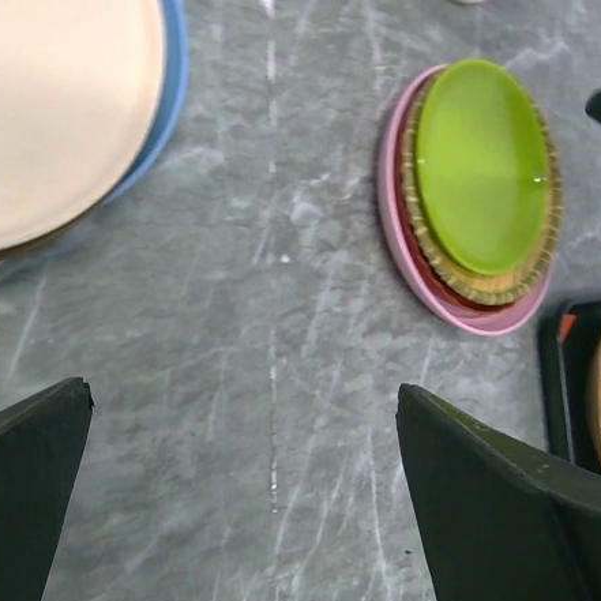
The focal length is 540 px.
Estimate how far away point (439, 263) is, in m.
0.360
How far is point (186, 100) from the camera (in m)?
0.292
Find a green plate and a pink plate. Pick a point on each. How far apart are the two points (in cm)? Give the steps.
Green plate: pixel (481, 146), depth ≈ 38.6 cm
Pink plate: pixel (488, 323), depth ≈ 39.1 cm
Gap in the image plane ≈ 12.9 cm
Depth gap = 39.1 − 38.6 = 0.5 cm
Total distance = √(gap in the image plane² + depth gap²) = √(12.9² + 0.5²) = 12.9 cm
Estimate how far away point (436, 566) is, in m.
0.114
